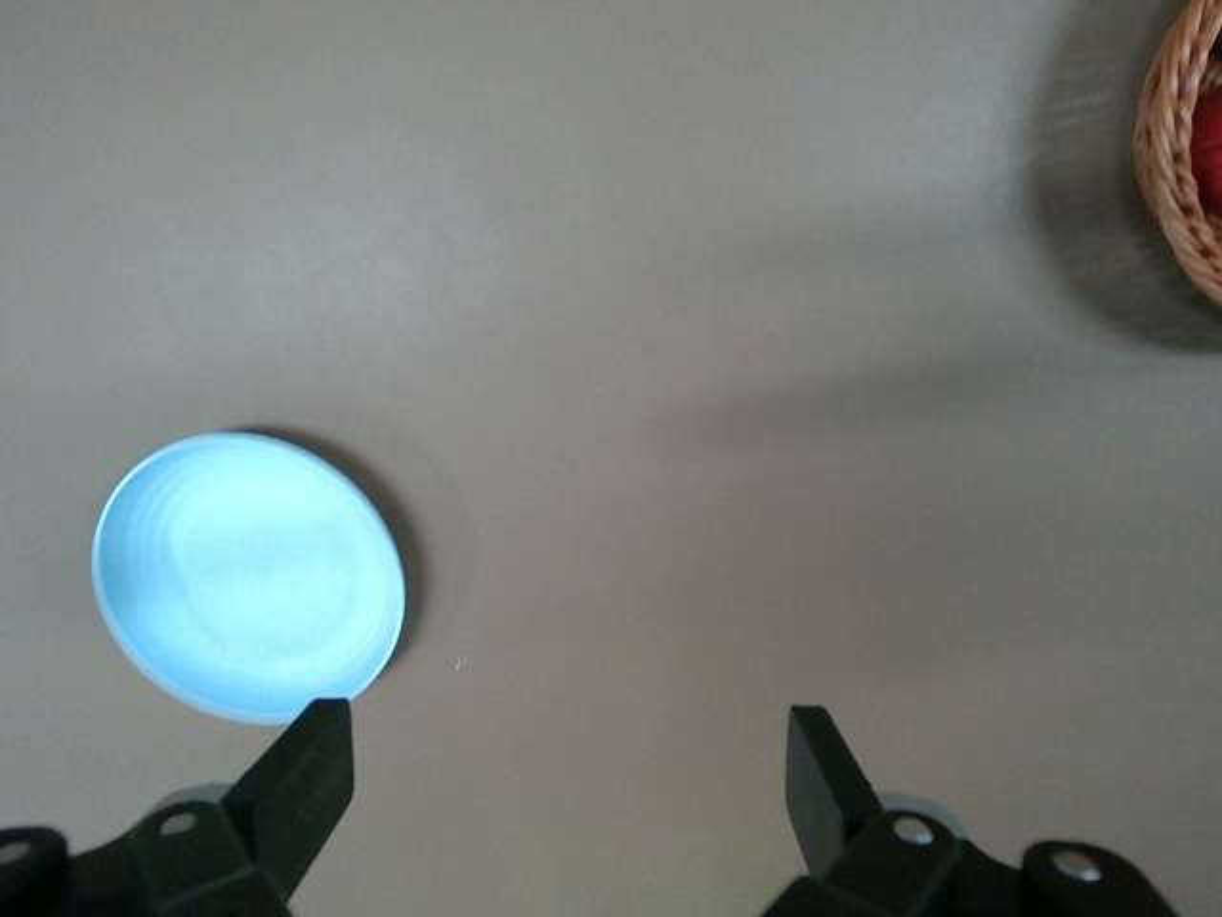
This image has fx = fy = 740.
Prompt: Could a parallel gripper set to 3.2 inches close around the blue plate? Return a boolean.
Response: False

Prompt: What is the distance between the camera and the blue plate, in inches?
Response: 19.4

